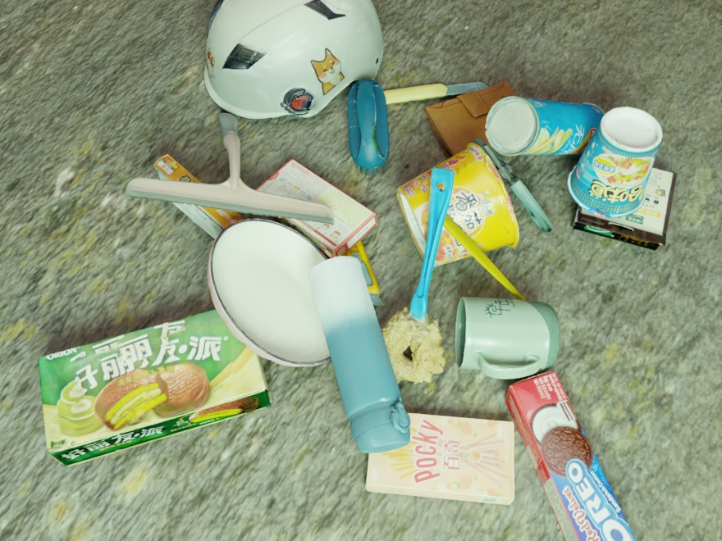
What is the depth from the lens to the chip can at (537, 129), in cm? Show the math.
Edges: (487, 116), (597, 128)
True span across the line of sight: about 14.0 cm
Apparent span = sqrt((597 - 487)^2 + (128 - 116)^2) = 111 px
Focal length: about 750 px
Distance from the camera = focal length * true span / apparent span = 750 * 14.0 / 111 = 94.6 cm
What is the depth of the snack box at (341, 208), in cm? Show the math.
Edges: (276, 171), (360, 240)
True span across the line of sight: about 14.0 cm
Apparent span = sqrt((360 - 276)^2 + (240 - 171)^2) = 109 px
Distance from the camera = focal length * true span / apparent span = 750 * 14.0 / 109 = 96.3 cm
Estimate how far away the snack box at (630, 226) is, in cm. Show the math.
Edges: (575, 208), (666, 232)
True span across the line of sight: about 12.1 cm
Apparent span = sqrt((666 - 575)^2 + (232 - 208)^2) = 94 px
Distance from the camera = focal length * true span / apparent span = 750 * 12.1 / 94 = 96.5 cm
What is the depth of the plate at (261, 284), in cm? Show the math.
Edges: (270, 219), (270, 360)
True span across the line of sight: about 16.3 cm
Apparent span = 360 - 219 = 141 px
Distance from the camera = focal length * true span / apparent span = 750 * 16.3 / 141 = 86.7 cm
